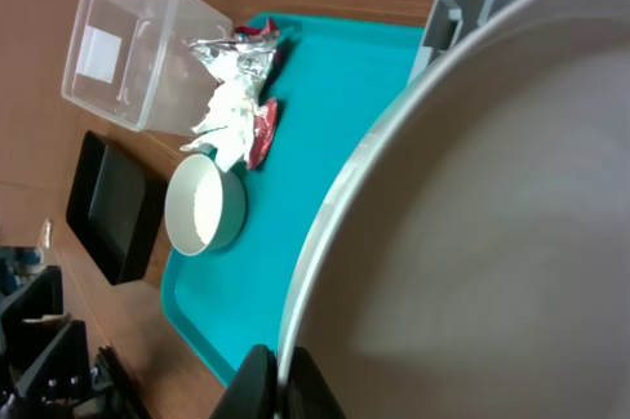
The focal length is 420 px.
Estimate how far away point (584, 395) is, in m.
0.153
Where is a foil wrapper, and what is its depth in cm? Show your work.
Location: (236, 126)
Edge pixels: (226, 170), (236, 35)
Span in the image = sqrt((236 - 226)^2 + (170 - 35)^2) = 135 px
Real span: about 14.3 cm
Distance from the camera = focal length * real span / span in the image = 420 * 14.3 / 135 = 44.5 cm
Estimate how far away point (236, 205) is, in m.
0.476
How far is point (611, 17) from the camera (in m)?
0.107
